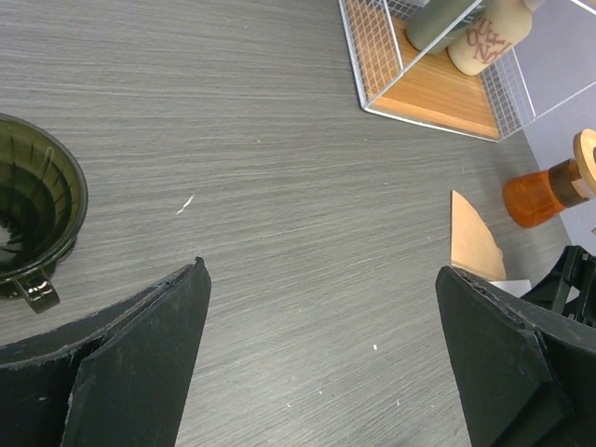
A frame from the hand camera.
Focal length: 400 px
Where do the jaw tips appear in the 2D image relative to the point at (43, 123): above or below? below
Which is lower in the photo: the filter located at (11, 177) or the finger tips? the finger tips
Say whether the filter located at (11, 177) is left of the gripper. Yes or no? yes
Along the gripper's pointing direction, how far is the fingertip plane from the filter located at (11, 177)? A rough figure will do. 11 cm
